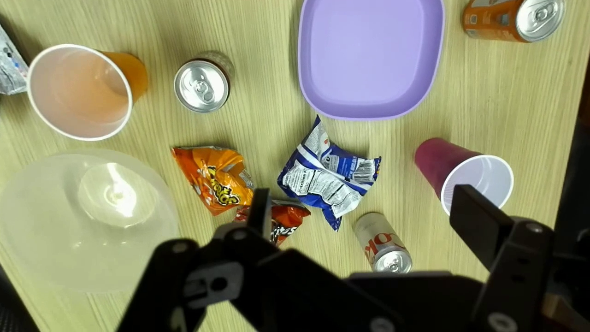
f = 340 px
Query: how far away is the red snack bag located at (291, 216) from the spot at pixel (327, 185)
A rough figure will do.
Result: 3 in
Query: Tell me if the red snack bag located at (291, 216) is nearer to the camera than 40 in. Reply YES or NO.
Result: YES
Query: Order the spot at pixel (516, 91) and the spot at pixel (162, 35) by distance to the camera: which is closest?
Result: the spot at pixel (162, 35)
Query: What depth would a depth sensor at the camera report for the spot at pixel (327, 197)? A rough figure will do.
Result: 18 in
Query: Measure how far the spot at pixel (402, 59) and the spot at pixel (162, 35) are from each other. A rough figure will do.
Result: 12 in
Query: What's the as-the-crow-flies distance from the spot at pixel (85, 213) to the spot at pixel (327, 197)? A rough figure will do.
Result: 14 in
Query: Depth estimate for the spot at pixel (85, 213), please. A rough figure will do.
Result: 19 in
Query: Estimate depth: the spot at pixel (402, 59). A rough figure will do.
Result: 18 in
